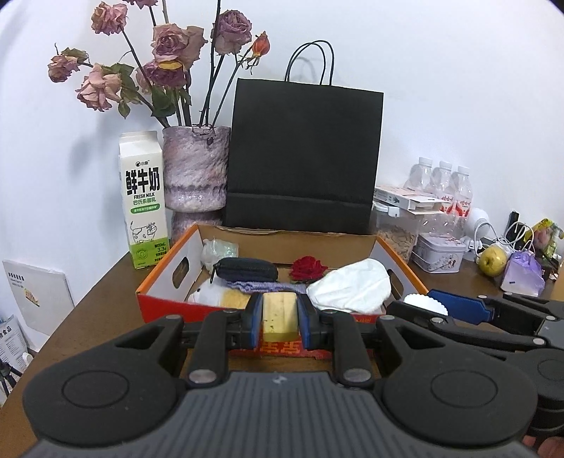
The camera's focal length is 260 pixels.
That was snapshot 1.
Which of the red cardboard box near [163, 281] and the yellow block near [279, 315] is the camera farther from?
The red cardboard box.
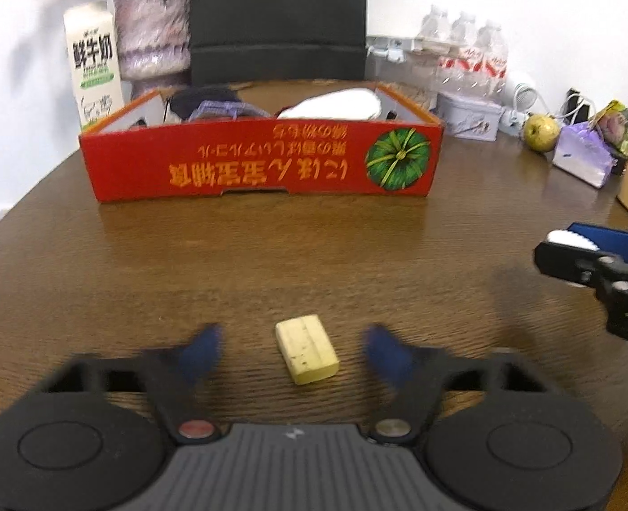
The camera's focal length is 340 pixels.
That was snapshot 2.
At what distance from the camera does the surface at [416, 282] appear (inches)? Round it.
8in.
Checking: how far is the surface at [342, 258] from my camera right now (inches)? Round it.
9in.
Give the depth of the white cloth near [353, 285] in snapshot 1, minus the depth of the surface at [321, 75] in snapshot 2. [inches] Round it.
-5in.
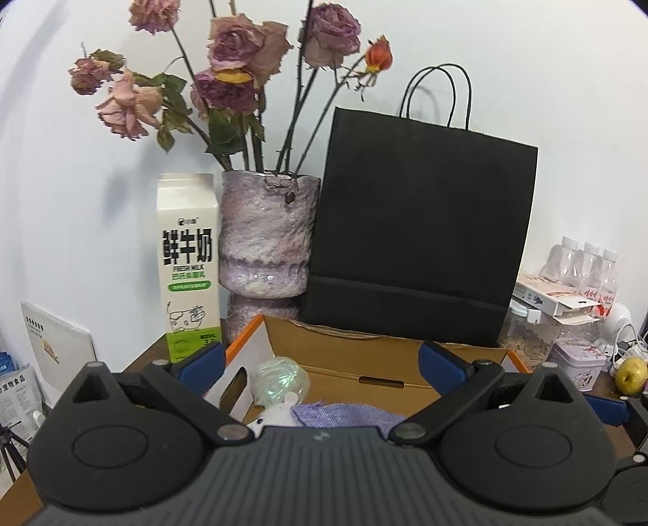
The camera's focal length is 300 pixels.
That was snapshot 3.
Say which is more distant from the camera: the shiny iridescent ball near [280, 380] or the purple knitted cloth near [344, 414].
The shiny iridescent ball.
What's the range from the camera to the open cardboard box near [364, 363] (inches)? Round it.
14in.
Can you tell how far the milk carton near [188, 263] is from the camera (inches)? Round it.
13in.
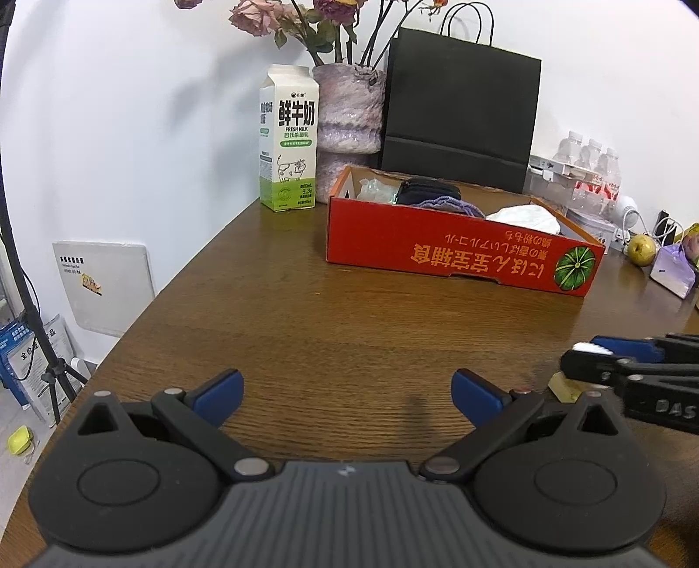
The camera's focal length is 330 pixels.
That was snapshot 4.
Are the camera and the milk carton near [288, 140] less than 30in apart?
Yes.
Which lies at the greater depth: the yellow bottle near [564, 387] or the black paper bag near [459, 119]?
The black paper bag.
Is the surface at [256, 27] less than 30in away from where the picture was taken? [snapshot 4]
Yes.
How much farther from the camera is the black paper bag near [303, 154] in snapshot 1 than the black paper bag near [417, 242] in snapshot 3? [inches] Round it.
4in.
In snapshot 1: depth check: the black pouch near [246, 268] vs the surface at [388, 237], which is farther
The surface at [388, 237].
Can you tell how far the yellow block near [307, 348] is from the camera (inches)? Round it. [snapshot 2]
6in.
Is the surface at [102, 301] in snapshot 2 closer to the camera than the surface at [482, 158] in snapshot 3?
Yes.
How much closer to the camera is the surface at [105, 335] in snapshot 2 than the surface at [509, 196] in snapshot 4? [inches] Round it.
13in.
